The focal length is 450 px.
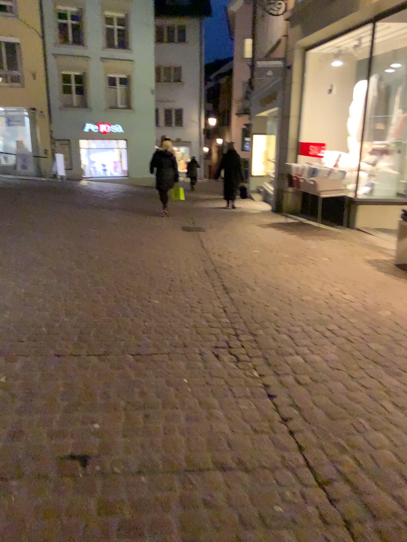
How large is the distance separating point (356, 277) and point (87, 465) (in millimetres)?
3382

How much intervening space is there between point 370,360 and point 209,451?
4.41 ft

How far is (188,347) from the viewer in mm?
2932

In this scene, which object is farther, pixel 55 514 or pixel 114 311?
pixel 114 311

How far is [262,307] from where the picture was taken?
3703 mm

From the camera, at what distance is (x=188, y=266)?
4.82 meters

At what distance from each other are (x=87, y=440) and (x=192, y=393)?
63cm

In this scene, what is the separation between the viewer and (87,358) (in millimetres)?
2693

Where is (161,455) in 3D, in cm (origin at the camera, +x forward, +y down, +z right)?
(190, 80, -18)

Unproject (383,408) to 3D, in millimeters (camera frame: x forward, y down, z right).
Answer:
(2283, 731, 921)

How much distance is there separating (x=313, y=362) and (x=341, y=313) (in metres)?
0.90

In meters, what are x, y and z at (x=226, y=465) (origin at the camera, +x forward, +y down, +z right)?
(1.86, 0.83, 0.10)

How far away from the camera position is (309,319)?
343 centimetres

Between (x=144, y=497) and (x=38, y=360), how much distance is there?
126 centimetres

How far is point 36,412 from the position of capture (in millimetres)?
2127

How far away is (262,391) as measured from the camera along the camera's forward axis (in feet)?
8.03

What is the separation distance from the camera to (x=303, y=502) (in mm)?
1689

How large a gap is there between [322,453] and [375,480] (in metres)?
0.24

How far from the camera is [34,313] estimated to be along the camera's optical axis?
3.31 meters
